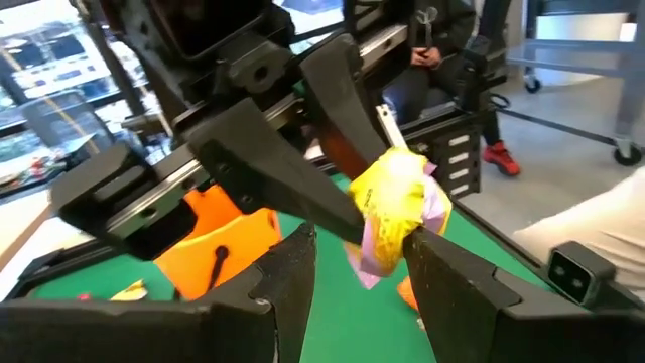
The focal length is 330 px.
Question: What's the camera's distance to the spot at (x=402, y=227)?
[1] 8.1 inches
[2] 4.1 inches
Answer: 2

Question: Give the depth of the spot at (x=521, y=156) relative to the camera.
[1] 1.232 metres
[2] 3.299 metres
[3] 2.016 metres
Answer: 3

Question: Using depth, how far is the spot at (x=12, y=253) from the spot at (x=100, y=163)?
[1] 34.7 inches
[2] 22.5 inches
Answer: 1

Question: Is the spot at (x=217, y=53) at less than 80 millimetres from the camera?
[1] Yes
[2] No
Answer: 2

